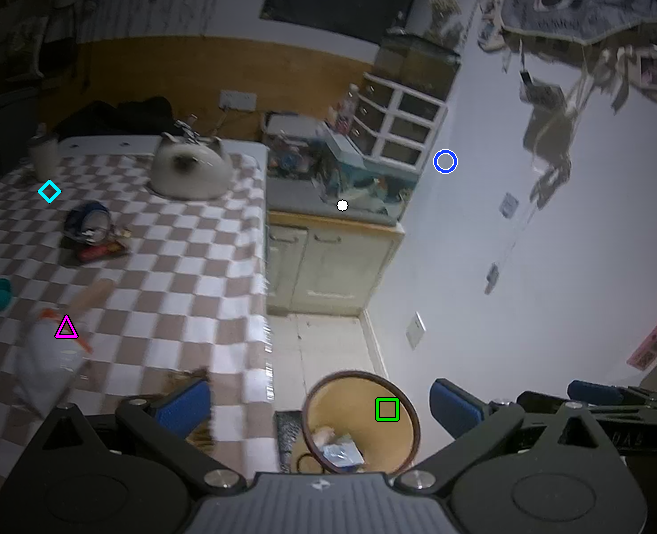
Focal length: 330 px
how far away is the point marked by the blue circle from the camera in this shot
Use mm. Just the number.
1039
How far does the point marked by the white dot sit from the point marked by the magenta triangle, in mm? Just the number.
1056
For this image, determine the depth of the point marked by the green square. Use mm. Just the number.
687
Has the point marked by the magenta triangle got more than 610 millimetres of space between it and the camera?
no
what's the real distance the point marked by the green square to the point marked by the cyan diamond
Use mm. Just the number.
910
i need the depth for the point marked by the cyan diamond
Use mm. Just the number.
526
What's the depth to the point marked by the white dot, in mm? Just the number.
1230
